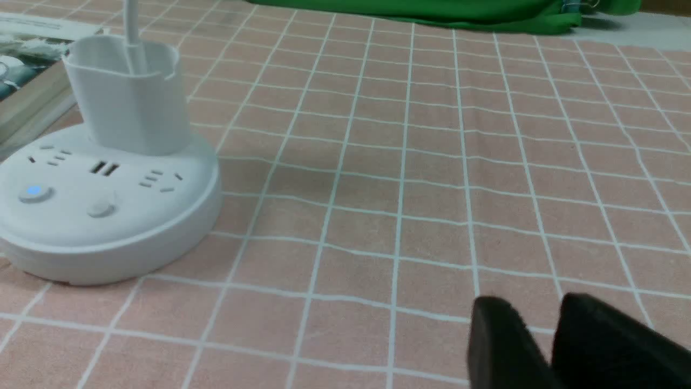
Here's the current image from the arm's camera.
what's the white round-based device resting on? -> the tiled surface
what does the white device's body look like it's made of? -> It looks like it's made of plastic.
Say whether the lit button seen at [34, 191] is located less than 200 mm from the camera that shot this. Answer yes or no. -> No.
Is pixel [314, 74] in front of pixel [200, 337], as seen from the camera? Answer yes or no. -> No.
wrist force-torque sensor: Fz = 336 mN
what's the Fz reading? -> The Fz reading is 336 mN.
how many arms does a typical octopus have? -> eight arms
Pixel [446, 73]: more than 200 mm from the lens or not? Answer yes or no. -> Yes.
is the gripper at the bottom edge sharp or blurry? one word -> Blurry
